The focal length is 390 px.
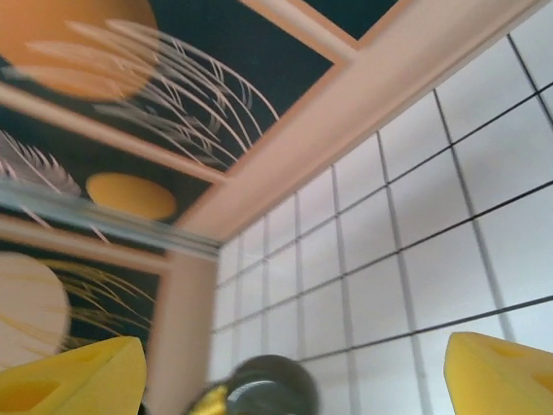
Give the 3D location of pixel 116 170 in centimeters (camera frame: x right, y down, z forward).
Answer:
(-30.4, -7.0, 73.3)

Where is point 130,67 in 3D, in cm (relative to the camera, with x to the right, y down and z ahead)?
(-20.0, -19.2, 53.1)

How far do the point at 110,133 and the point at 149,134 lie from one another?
6.4 cm

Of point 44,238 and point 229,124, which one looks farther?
point 44,238

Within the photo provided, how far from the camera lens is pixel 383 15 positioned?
458mm

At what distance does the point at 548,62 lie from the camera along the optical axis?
1.257 ft

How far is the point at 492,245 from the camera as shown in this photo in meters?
0.374

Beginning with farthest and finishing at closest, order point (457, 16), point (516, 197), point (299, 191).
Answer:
point (299, 191) > point (457, 16) > point (516, 197)

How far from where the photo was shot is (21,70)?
0.538 metres

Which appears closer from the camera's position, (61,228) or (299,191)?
(299,191)

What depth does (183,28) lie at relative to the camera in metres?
0.480

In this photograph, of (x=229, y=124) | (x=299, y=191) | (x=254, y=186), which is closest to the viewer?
(x=229, y=124)

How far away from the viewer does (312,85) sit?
55.0 cm

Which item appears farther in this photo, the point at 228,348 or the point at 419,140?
the point at 228,348

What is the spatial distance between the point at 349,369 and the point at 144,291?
0.535 m

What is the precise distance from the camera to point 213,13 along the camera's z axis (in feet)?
1.514

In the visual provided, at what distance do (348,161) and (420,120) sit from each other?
135 mm

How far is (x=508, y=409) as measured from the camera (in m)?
0.066

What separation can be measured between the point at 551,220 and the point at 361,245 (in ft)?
0.776

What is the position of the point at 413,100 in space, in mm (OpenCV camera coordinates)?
(192, -150, 533)

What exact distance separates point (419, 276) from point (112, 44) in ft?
1.574

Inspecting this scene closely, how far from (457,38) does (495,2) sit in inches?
2.10

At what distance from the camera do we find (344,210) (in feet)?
1.914
